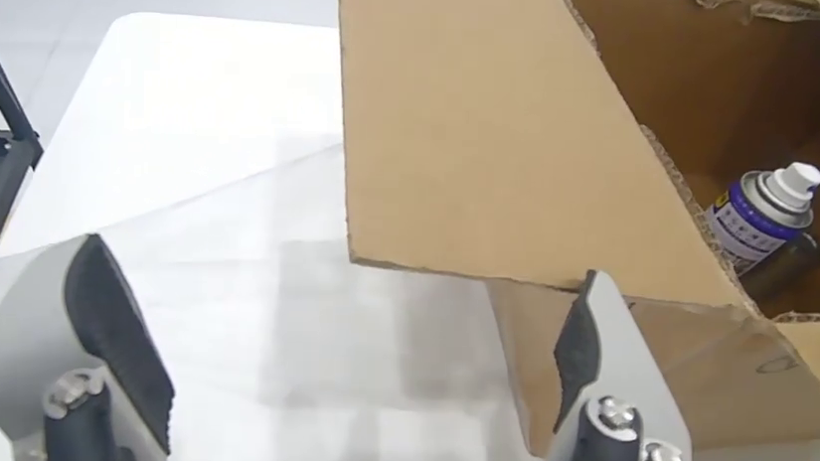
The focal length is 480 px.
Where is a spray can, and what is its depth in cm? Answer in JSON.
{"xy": [765, 209], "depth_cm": 25.2}
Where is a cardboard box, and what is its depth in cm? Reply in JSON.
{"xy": [509, 88], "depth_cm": 18.1}
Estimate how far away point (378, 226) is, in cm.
13.2
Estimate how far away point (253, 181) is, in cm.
36.1
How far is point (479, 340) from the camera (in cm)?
30.0
